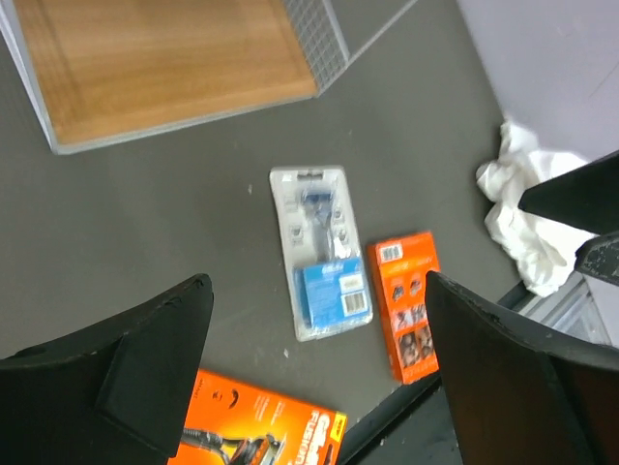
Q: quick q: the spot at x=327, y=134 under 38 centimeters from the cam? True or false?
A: false
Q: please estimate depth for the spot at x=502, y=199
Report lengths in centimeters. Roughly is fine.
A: roughly 59 centimeters
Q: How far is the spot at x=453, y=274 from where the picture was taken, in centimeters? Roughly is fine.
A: roughly 56 centimeters
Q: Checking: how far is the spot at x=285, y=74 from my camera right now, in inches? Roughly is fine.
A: roughly 18 inches
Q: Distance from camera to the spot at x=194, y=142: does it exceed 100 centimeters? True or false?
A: false
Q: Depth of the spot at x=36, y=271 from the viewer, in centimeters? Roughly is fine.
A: roughly 32 centimeters
